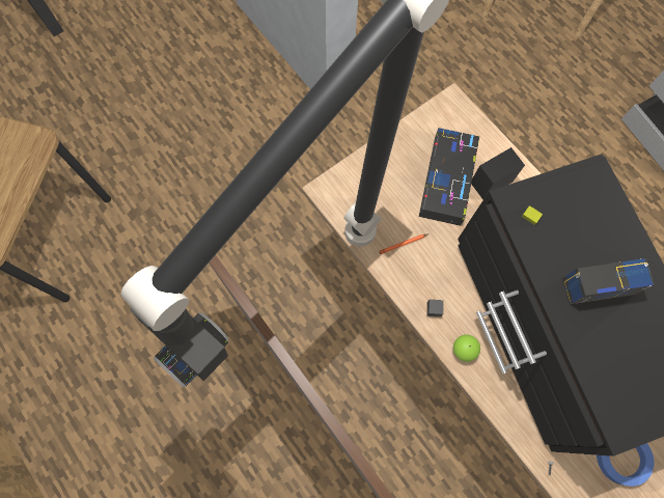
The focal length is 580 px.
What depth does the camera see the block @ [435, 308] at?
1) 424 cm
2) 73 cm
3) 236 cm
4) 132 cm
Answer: 4)
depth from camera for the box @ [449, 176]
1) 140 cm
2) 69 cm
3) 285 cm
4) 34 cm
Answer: 1)
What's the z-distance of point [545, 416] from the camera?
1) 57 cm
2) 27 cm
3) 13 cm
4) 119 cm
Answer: 4)
